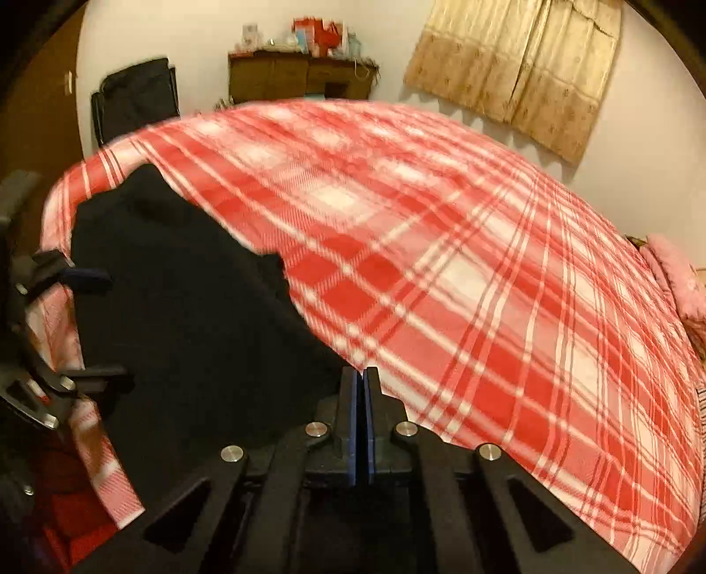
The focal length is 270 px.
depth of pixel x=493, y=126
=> Pixel x=493, y=126 has a depth from the camera of 153.9 centimetres.
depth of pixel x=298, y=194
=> Pixel x=298, y=194 has a depth from the camera of 28.7 centimetres.
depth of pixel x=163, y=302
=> Pixel x=163, y=302 has a depth from the camera of 15.6 centimetres.
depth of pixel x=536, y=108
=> Pixel x=536, y=108 has a depth from the camera of 119.1 centimetres.
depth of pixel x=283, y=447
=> Pixel x=283, y=447 has a depth from the camera of 6.6 centimetres.
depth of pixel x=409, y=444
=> Pixel x=409, y=444 has a depth from the camera of 6.9 centimetres.
